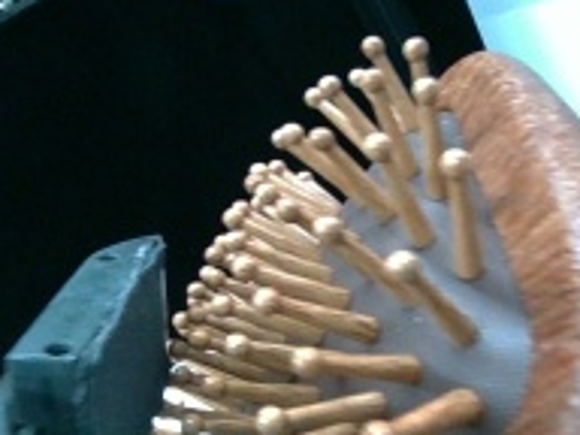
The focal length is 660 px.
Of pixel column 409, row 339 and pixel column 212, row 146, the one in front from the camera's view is pixel column 409, row 339.
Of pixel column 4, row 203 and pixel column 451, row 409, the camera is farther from pixel column 4, row 203.
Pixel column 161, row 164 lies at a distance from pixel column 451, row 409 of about 4.5 ft.
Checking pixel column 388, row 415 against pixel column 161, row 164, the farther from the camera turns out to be pixel column 161, row 164.
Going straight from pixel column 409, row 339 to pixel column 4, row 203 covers 4.2 ft.
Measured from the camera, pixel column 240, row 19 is 4.9 ft away.
